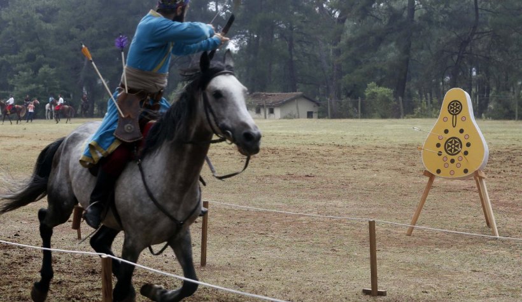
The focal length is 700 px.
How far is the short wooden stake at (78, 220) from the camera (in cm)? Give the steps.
Edges: (79, 205), (77, 239)
Physical span: about 34.5 cm
Apparent span = sqrt((79 - 77)^2 + (239 - 205)^2) = 34 px
Distance from the camera = focal length * physical span / apparent span = 700 * 34.5 / 34 = 710.3 cm
